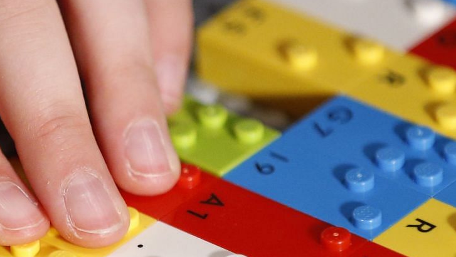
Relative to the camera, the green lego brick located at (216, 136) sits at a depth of 0.459 metres.
